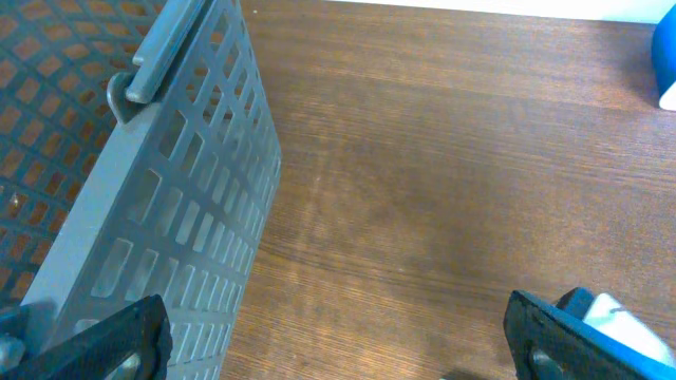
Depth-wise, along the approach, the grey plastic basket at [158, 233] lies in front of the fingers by 8.7 cm.
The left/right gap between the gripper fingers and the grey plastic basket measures 9.9 cm to the left.
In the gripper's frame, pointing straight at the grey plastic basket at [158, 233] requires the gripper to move down.
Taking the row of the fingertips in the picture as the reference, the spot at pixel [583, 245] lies above it.
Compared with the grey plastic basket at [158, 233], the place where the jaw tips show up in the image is lower.
